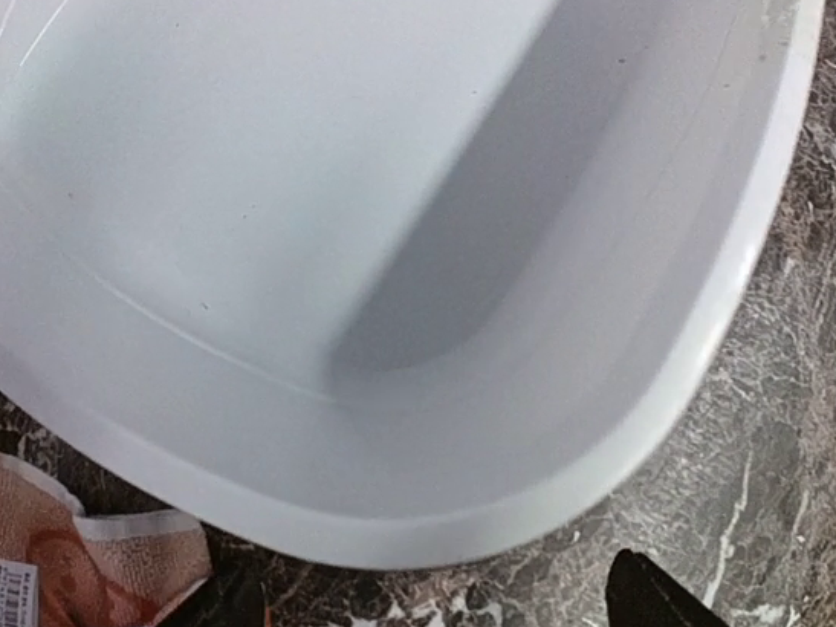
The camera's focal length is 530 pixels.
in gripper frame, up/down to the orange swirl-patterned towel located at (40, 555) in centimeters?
down 2.8 cm

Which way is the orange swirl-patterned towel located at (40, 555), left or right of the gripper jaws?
left

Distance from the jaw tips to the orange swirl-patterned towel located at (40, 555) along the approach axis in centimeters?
1.4 cm

